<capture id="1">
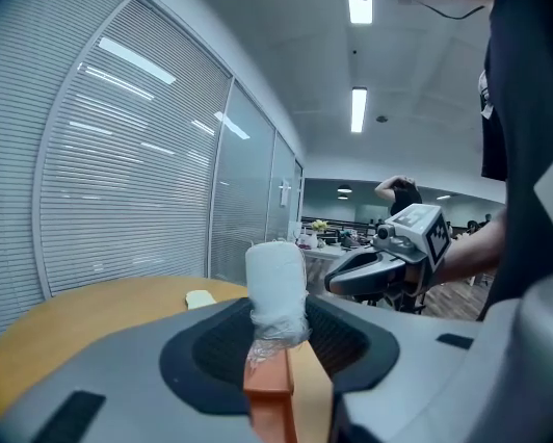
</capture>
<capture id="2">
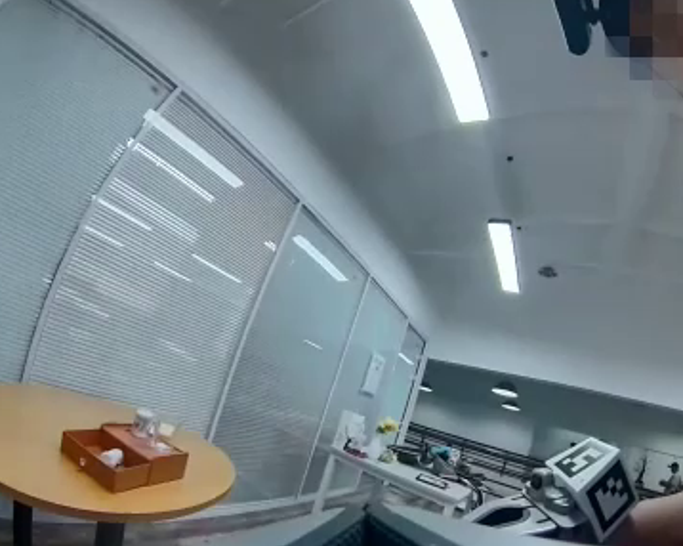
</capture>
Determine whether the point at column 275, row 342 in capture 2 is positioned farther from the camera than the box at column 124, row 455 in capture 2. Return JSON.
{"result": true}
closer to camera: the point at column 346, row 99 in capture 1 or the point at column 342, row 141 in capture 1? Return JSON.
{"result": "point at column 346, row 99 in capture 1"}
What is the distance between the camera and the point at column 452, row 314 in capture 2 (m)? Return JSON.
{"result_m": 4.37}
